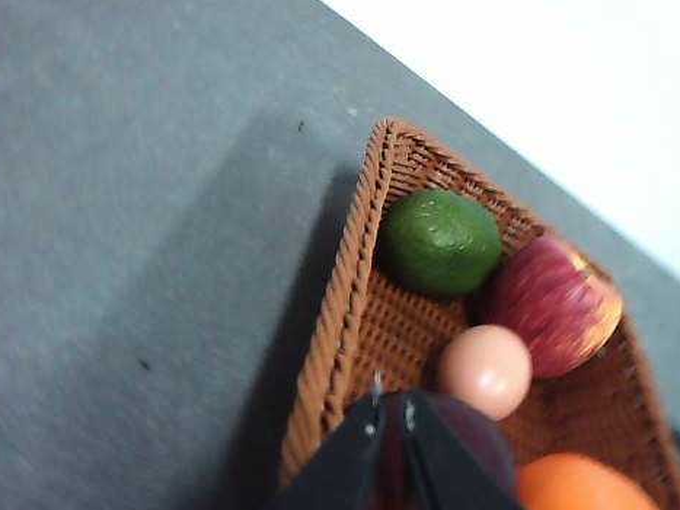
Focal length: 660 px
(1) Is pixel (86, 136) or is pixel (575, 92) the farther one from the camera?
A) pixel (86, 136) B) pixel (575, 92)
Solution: B)
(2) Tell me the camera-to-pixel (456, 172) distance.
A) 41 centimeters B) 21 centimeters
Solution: A)
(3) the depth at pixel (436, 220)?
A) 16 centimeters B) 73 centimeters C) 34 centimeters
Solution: C)
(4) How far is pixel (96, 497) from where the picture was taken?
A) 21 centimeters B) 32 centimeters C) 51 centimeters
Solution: A)
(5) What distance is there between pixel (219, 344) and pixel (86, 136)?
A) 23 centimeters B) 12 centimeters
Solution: B)
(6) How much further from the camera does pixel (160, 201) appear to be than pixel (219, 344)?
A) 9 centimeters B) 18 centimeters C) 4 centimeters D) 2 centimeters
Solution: C)
